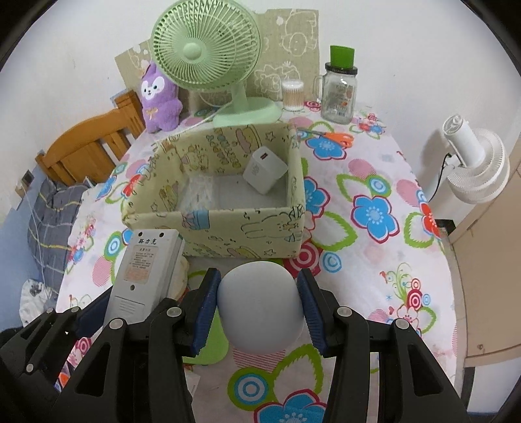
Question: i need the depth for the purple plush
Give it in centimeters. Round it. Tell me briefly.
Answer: 42 cm, roughly.

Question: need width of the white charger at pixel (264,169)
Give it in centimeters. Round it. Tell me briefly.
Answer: Around 4 cm, I'd say.

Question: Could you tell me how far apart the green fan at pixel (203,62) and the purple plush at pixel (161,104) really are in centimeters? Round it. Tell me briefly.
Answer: Roughly 24 cm in a straight line.

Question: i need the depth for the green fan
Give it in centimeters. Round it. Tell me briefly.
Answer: 25 cm or so.

